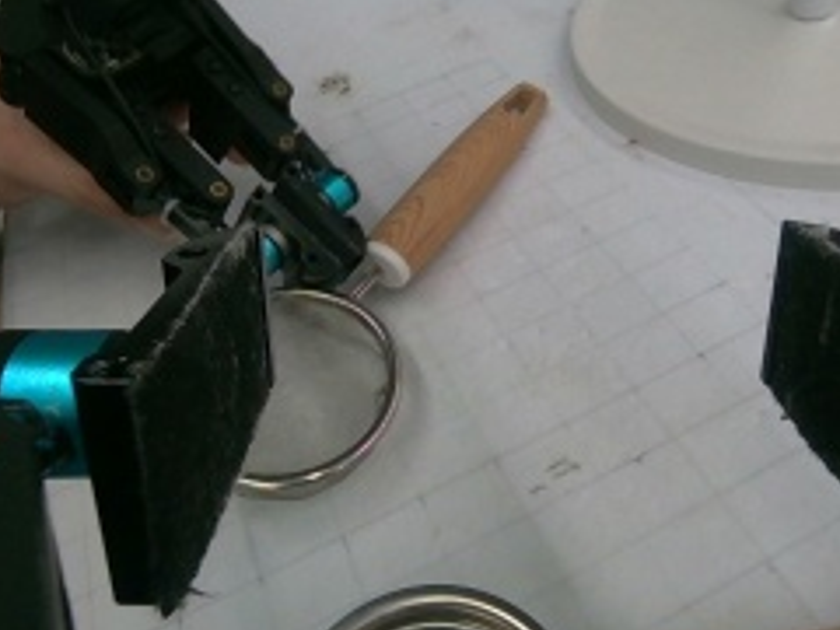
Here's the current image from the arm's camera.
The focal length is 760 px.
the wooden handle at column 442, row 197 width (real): 0.9 inches
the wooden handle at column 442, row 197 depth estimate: 10.8 inches
